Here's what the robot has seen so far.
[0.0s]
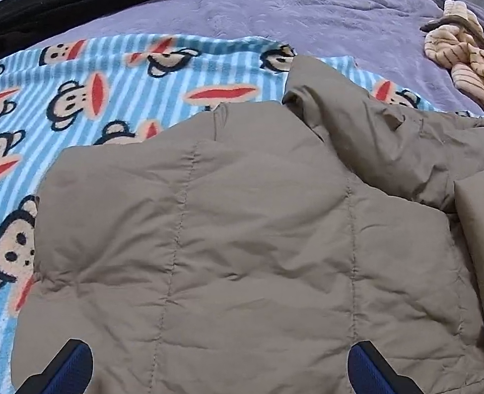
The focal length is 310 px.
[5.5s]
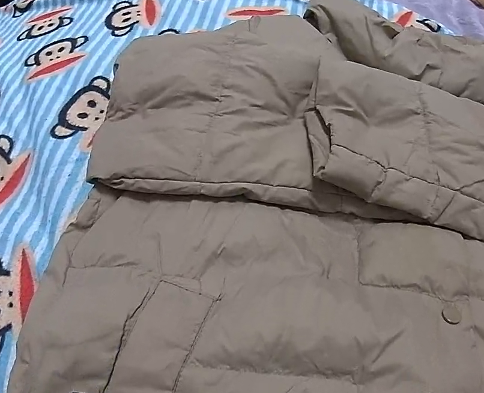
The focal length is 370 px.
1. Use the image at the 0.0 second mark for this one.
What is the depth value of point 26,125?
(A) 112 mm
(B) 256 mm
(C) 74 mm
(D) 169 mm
B
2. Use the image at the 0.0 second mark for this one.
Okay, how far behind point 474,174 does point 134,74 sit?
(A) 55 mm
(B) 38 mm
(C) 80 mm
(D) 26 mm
C
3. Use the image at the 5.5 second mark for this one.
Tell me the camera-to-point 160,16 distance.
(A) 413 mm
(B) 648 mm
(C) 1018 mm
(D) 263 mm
A
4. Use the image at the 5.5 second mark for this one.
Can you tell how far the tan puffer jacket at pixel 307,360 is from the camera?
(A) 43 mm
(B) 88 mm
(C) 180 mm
C
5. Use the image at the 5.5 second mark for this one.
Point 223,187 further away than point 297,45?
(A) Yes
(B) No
B
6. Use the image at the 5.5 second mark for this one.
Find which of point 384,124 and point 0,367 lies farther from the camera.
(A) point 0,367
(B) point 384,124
B
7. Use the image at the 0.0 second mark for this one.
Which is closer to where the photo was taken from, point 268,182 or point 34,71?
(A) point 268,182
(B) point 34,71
A
